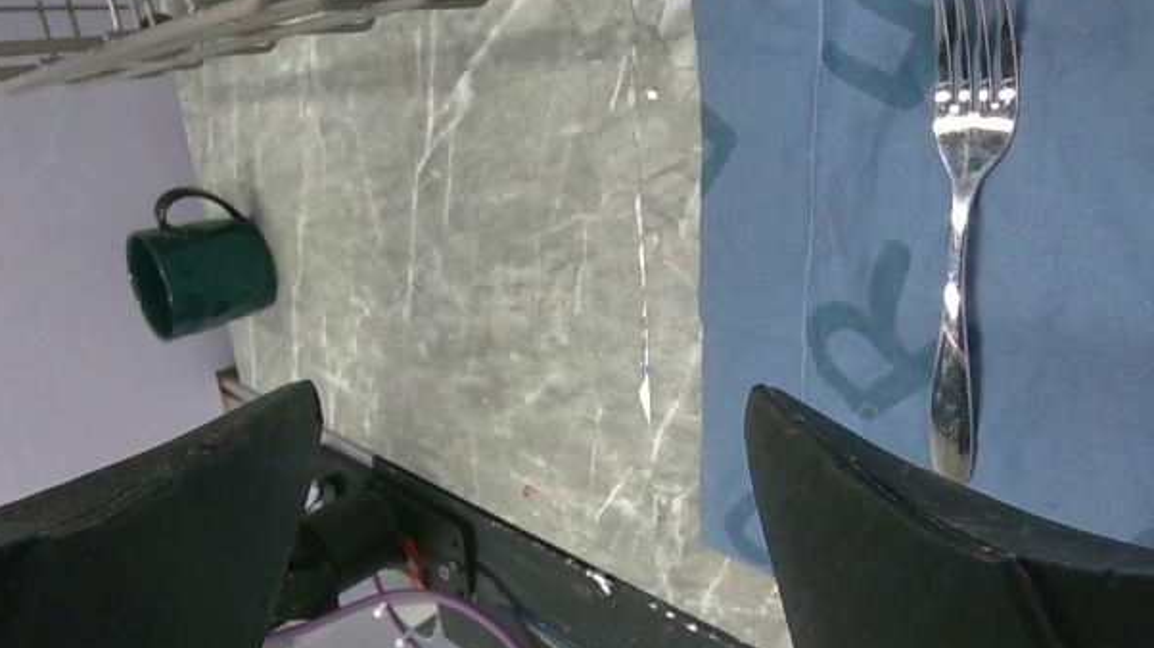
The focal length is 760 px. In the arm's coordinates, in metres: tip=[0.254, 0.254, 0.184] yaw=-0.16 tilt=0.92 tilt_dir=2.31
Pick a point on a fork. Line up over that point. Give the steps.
Fork: pixel (972, 115)
Going straight down, the gripper lands at: (889, 248)
Gap right in the image ≈ 0.019 m
Gap up in the image ≈ 0.046 m
Image right, in the arm's axes = (cos(yaw), sin(yaw)) = (cos(-0.16), sin(-0.16)) = (0.987, -0.159)
Image up, in the arm's axes = (-sin(yaw), cos(yaw)) = (0.159, 0.987)
Move = gap right × image right + gap up × image up = 0.019 × (0.987, -0.159) + 0.046 × (0.159, 0.987) = (0.026, 0.042) m
Target = tip + move = (0.254, 0.254) + (0.026, 0.042) = (0.280, 0.296) m
Distance to move = √(0.026² + 0.042²) = 0.049 m
Lined up before the move (within 0.02 m)? 0.049 ≥ 0.02, so no
